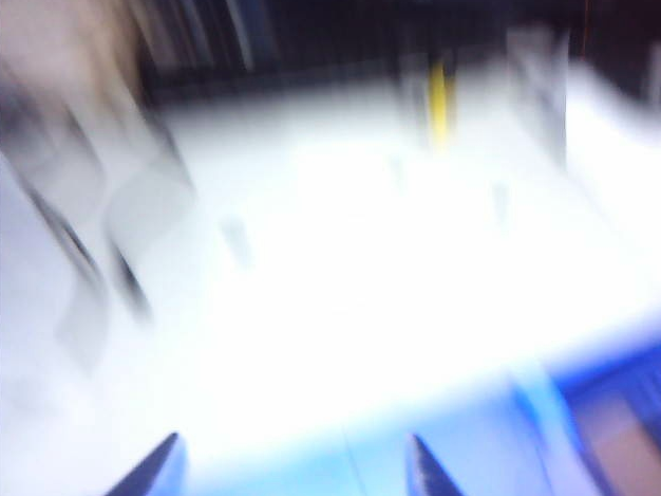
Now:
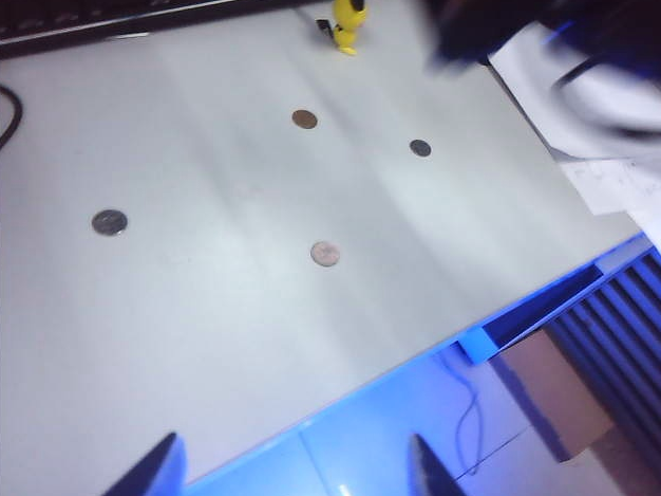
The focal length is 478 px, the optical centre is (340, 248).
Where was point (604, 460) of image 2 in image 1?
out of view
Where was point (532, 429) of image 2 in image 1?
out of view
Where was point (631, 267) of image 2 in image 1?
out of view
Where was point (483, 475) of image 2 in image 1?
out of view
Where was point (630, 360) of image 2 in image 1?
out of view
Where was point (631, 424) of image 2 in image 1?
out of view
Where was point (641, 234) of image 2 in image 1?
out of view
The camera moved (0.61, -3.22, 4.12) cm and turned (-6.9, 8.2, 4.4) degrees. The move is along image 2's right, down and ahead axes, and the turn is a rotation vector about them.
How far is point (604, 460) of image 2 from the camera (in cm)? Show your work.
Same point in image 1: out of view, so can't triangulate
Estimated depth ≈ 118.6 cm
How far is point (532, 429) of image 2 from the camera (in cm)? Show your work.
Same point in image 1: out of view, so can't triangulate
Estimated depth ≈ 118.0 cm
